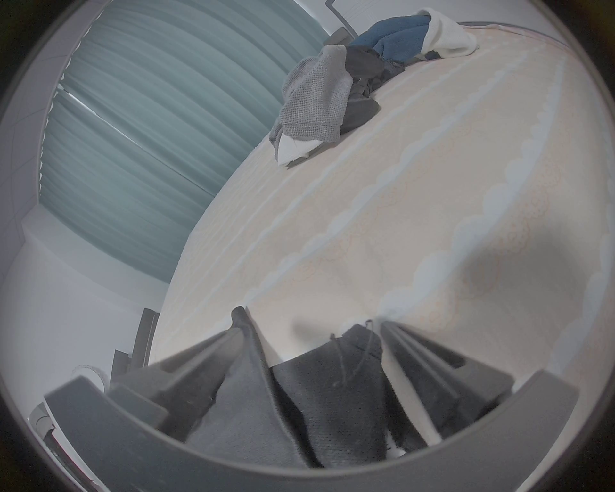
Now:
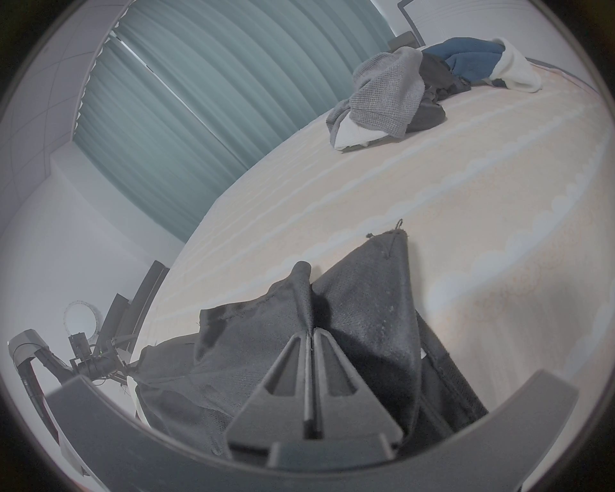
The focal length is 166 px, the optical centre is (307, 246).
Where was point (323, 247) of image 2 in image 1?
[275, 275]
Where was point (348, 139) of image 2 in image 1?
[289, 154]
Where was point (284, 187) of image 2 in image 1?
[242, 215]
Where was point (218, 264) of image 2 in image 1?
[197, 305]
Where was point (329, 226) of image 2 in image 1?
[279, 253]
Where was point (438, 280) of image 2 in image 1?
[380, 295]
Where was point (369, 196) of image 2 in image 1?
[310, 213]
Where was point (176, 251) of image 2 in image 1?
[162, 295]
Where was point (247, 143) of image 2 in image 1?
[208, 172]
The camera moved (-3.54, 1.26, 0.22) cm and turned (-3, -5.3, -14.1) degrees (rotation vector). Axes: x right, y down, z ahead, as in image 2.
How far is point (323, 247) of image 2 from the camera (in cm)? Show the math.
Match in image 1: (275, 275)
Lens distortion: small
With the camera's turn undone = (275, 275) rotated by (3, 5.3, 14.1) degrees = (286, 259)
Shift in x = 286 - 323 = -37 px
Pixels from centre = 286 - 307 = -21 px
Depth = (focal length × move right - pixels from centre × move ahead) / shift = (166 × (-3.54) - (-21) × 0.22) / (-37) = (-587.64 - (-4.62)) / (-37) = -583.02 / (-37) = 15.8 cm
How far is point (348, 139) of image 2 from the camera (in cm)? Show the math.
Match in image 1: (289, 154)
Lens distortion: too large to triangulate
Estimated depth ≈ 23.1 cm
